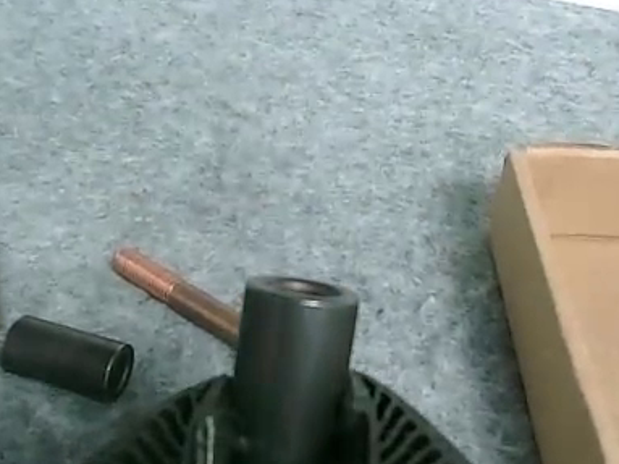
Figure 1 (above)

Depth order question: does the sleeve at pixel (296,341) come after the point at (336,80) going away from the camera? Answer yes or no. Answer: No
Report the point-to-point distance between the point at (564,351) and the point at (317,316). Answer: 99 millimeters
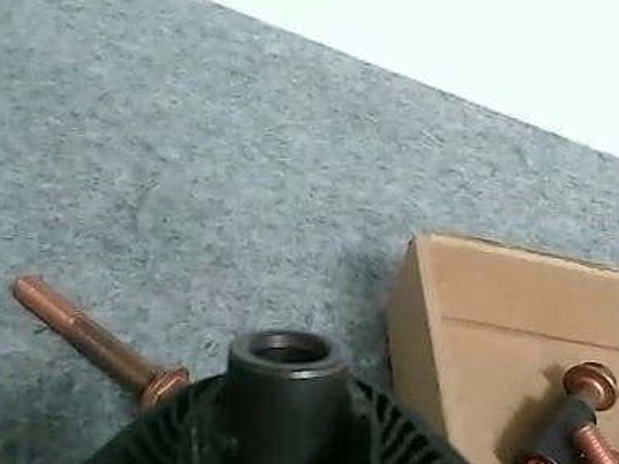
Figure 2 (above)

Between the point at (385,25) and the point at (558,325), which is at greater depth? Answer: The point at (385,25)
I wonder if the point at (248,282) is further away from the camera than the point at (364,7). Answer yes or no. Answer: No
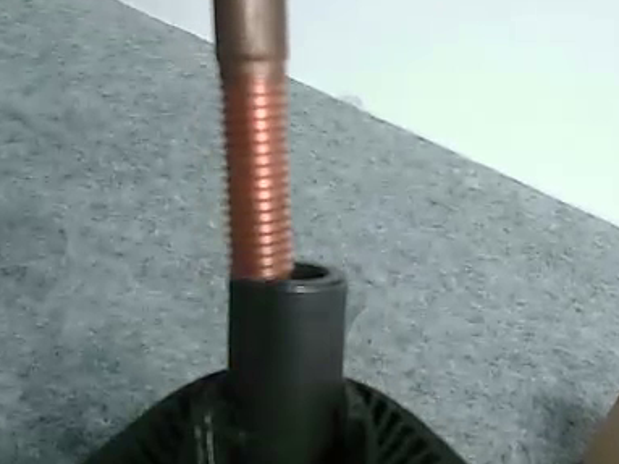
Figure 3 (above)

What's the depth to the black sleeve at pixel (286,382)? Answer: 114 millimeters
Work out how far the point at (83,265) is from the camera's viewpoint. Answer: 300 millimeters
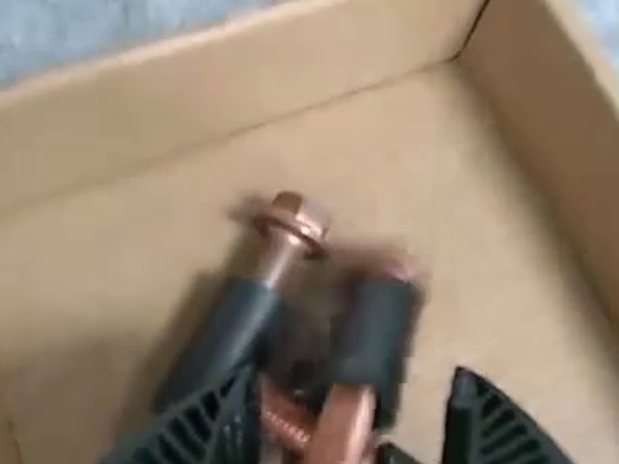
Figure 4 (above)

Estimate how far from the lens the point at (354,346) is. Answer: 152 millimeters
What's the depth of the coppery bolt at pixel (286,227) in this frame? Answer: 170 millimeters
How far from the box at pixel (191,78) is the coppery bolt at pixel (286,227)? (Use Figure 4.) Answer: 40 millimeters
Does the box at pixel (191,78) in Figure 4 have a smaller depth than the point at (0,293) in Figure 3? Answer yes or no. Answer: Yes
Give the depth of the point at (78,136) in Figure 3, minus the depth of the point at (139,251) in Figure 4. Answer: 194 millimeters
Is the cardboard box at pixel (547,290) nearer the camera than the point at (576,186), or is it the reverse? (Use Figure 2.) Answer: The cardboard box at pixel (547,290)
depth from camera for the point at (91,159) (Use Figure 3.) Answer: 364 millimeters
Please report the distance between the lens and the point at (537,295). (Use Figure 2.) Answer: 287 millimeters
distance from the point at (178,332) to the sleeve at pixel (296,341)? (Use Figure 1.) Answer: 121 millimeters
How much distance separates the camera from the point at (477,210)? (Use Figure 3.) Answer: 414 millimeters
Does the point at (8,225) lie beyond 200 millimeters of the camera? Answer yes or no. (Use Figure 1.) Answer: Yes
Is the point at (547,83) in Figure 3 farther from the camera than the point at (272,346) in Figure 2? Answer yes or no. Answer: Yes
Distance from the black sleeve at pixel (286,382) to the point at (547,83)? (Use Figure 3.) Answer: 360 millimeters
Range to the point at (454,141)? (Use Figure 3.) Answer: 467 millimeters
